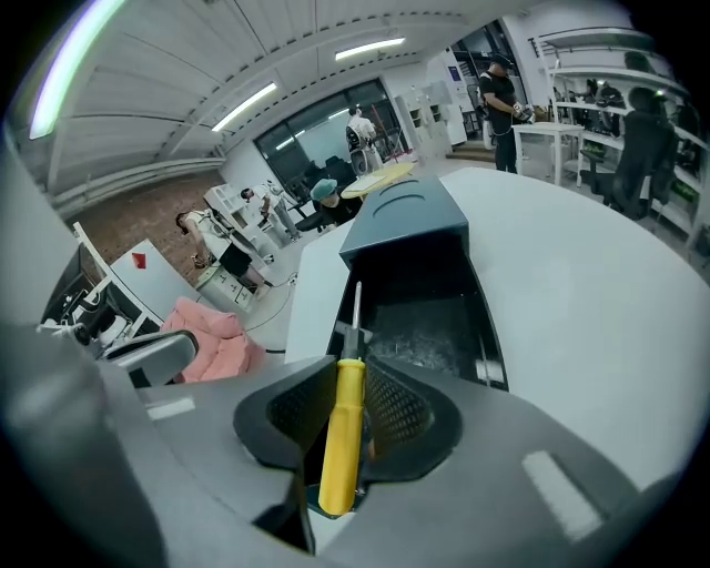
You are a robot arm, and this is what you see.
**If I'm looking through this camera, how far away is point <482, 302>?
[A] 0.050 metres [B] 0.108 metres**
B

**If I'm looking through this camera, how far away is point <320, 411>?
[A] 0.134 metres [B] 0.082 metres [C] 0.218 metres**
B

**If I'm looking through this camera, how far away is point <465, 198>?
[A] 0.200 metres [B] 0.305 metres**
B

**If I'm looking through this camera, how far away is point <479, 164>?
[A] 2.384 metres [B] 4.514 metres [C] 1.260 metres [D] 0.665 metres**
A

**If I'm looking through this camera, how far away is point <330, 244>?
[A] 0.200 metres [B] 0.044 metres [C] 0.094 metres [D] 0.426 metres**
D

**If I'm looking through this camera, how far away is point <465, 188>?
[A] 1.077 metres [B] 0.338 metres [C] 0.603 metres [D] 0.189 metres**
B

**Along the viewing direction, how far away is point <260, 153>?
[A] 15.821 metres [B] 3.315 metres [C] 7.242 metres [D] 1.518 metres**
B

